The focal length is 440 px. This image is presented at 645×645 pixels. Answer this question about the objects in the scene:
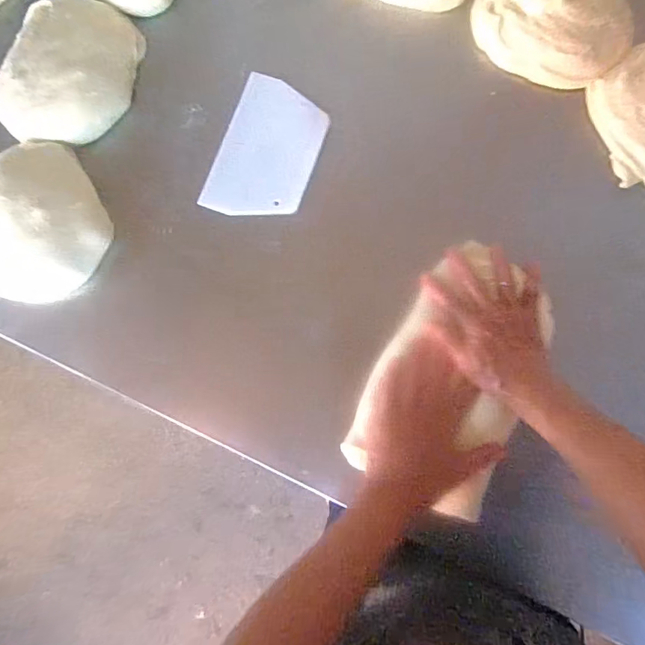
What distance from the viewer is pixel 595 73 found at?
0.491 metres

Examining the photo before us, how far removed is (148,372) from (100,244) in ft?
0.623

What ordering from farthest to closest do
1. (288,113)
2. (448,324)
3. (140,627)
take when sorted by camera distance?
(140,627) → (288,113) → (448,324)

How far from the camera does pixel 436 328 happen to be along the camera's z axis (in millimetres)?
490

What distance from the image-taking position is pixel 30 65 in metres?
0.556

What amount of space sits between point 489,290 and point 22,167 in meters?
0.569

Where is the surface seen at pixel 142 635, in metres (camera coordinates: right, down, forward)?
(-0.563, 0.989, 1.559)

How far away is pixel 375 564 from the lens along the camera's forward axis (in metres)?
0.433

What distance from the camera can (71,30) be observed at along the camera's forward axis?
561 millimetres

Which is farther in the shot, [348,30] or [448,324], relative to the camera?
[348,30]

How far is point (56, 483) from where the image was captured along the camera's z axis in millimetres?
1489

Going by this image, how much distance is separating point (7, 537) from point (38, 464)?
0.831ft

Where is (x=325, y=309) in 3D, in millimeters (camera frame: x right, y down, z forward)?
(9, -25, 699)

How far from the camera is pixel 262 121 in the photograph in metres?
0.545

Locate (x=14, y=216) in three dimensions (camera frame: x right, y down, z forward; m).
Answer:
(-0.358, -0.129, 0.543)

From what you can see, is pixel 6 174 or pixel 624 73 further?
pixel 6 174

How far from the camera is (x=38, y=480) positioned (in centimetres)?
147.7

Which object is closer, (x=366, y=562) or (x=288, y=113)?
(x=366, y=562)

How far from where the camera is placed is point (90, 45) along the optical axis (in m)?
0.563

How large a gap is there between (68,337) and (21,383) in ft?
3.241

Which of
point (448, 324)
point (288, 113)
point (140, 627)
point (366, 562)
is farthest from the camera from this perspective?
point (140, 627)

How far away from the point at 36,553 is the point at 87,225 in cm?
139.6

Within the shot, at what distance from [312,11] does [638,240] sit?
536 millimetres
